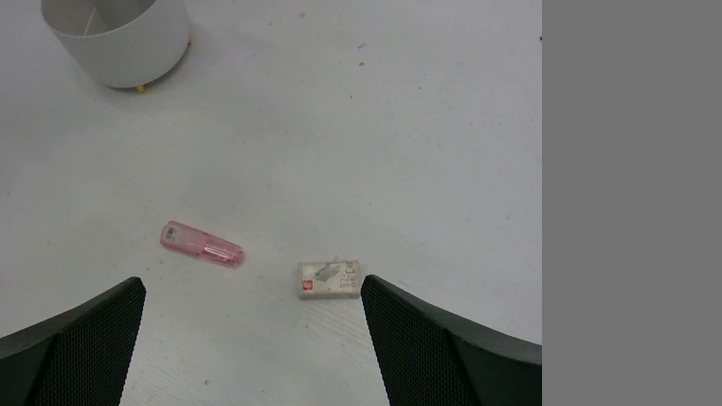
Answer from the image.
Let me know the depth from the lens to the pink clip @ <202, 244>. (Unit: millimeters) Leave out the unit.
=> 360
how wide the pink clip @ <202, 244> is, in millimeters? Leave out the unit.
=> 24
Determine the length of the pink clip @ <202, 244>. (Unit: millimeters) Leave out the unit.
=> 87
